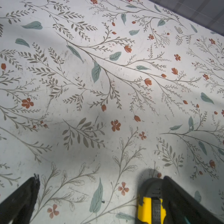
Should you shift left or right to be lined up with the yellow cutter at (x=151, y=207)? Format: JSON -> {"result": "right"}
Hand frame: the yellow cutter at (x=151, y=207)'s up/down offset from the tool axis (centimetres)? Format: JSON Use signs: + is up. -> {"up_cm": -7.6}
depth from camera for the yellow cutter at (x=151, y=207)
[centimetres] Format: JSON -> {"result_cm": 15.1}
